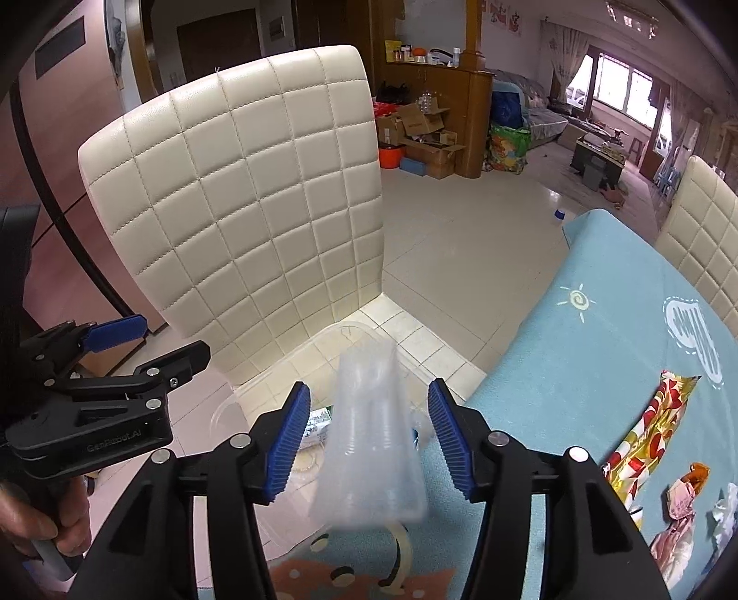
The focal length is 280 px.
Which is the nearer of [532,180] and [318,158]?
[318,158]

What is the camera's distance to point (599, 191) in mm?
1971

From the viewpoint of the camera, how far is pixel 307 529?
349mm

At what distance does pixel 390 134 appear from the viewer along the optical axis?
1827 mm

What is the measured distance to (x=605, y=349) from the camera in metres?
0.183

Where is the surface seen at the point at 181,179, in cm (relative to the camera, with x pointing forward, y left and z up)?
(24.3, 21.2, 15.2)

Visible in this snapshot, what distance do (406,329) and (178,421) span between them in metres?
0.980

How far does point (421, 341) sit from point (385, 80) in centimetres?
226.9

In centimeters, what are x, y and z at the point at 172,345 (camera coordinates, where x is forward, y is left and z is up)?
(112.1, 94.1, -15.3)

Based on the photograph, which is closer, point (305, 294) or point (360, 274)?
point (305, 294)

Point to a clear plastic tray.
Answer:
[369, 439]

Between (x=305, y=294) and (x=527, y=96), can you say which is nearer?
(x=305, y=294)

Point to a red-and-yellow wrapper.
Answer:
(646, 429)

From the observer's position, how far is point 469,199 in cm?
173.1

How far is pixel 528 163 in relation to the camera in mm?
2215

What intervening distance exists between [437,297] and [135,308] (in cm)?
144.0

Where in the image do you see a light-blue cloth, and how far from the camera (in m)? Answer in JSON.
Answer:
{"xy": [577, 360], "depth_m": 0.181}

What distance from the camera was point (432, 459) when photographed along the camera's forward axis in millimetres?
155

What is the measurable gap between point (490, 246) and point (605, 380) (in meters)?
1.416

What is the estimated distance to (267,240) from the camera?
14.52 inches
